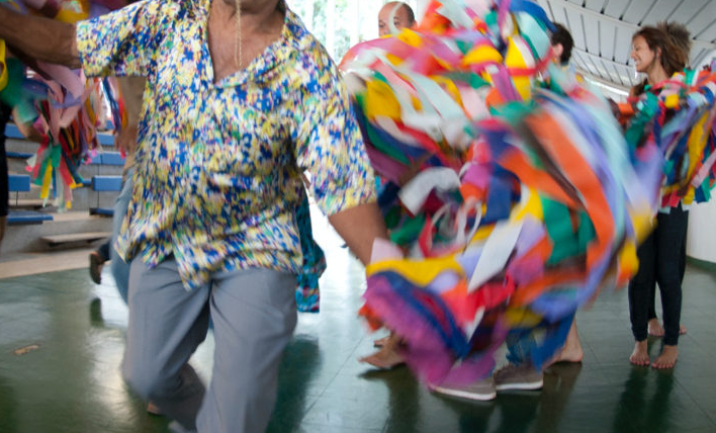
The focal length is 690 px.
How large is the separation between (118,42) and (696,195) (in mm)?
3683

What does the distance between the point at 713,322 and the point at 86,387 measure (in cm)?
462

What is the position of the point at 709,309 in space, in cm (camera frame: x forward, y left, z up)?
(603, -294, -78)

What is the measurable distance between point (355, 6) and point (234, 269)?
2003 centimetres

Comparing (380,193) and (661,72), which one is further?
(661,72)

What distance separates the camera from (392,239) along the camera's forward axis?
192 cm

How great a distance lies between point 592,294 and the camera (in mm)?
1417

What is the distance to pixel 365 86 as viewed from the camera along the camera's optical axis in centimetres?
204

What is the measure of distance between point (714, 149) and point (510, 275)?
3.35m

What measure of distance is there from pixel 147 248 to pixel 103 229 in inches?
315

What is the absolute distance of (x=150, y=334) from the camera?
1.81 m

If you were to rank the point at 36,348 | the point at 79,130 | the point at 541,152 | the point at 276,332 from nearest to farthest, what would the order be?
the point at 541,152 → the point at 276,332 → the point at 79,130 → the point at 36,348

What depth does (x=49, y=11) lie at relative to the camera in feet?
6.65

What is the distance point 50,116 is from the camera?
2.68 meters

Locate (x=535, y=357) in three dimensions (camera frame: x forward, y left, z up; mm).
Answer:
(1481, -372, -298)

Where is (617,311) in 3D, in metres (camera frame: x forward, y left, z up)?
(5.66, -2.06, -0.76)

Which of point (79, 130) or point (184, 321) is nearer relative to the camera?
point (184, 321)

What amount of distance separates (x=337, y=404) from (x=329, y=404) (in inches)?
1.4

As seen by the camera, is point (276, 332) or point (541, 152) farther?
point (276, 332)

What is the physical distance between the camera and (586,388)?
11.6 feet

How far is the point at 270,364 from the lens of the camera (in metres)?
1.77

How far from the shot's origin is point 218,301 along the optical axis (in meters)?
1.81

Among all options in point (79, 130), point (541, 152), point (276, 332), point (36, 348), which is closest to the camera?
point (541, 152)
